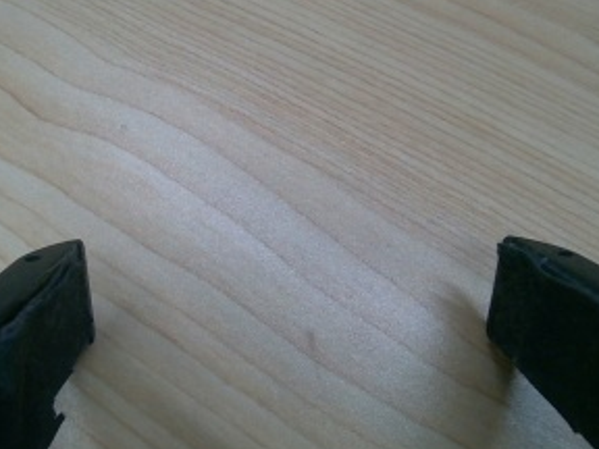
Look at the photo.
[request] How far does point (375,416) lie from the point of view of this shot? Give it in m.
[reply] Looks like 0.093m.
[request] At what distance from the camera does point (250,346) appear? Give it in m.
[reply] 0.097m or so.
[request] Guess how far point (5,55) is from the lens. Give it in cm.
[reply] I'd estimate 12.9cm.
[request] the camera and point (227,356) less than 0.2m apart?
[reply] yes
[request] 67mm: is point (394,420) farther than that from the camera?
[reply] yes
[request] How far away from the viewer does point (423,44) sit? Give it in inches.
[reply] 5.8in.
